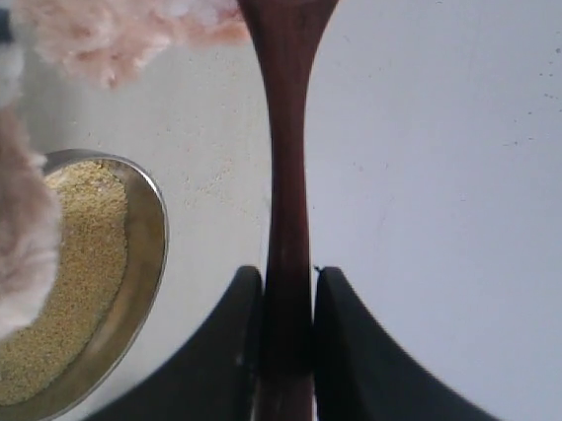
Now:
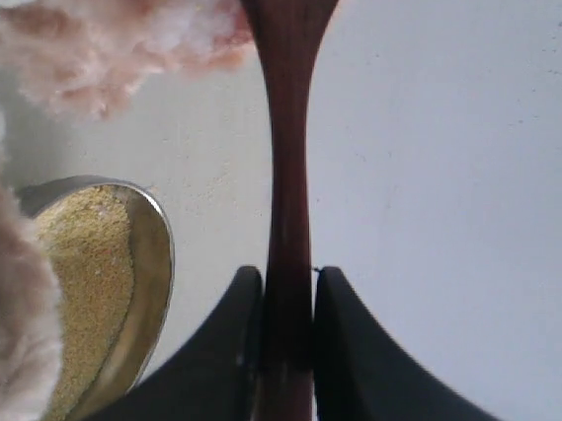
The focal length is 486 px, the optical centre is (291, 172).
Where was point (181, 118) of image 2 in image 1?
[185, 112]
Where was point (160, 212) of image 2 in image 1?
[158, 195]
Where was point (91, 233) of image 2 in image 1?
[89, 208]
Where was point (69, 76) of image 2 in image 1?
[84, 34]
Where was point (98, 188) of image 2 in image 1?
[99, 165]
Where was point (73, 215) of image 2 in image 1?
[73, 188]
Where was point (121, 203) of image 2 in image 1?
[121, 183]
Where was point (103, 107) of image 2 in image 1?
[112, 77]
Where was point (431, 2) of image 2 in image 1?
[435, 20]
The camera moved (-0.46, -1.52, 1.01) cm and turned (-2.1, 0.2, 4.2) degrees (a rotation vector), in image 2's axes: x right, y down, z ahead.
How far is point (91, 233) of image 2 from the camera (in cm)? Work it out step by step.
Same point in image 1: (89, 208)
Lens distortion: small
With the camera's turn undone = (89, 208) rotated by (2.1, -0.2, -4.2) degrees = (90, 205)
Shift in y = 205 - 233 = -28 px
Pixels from centre = 205 - 172 = 33 px
Depth = (focal length * move down - pixels from centre * move ahead) / shift = (486 * (-1.52) - 33 * 1.01) / (-28) = (-738.72 - 33.33) / (-28) = -772.05 / (-28) = 27.6 cm
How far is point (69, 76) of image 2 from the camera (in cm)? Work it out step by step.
Same point in image 1: (84, 34)
Lens distortion: small
With the camera's turn undone = (84, 34) rotated by (2.1, -0.2, -4.2) degrees = (69, 30)
Shift in y = 30 - 76 = -46 px
Pixels from centre = 30 - 172 = -142 px
Depth = (focal length * move down - pixels from centre * move ahead) / shift = (486 * (-1.52) - (-142) * 1.01) / (-46) = (-738.72 - (-143.42)) / (-46) = -595.3 / (-46) = 12.9 cm
